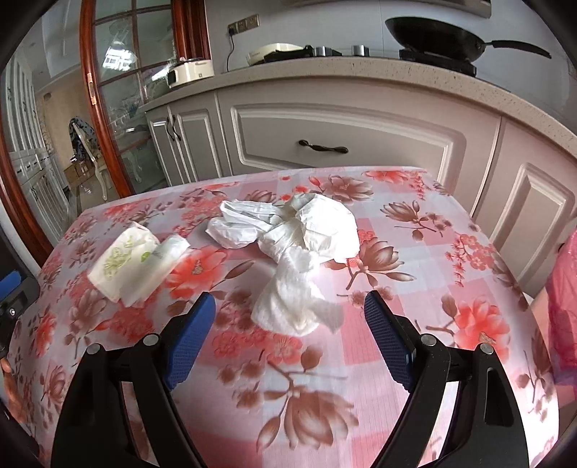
Of the spot at x=318, y=235 and the spot at x=425, y=271, nearest the camera position is the spot at x=318, y=235.
Out of the spot at x=400, y=214 and the spot at x=128, y=108, closest to the camera is the spot at x=400, y=214.
From the viewpoint of this photo, the spot at x=400, y=232 is 9.3 inches away.
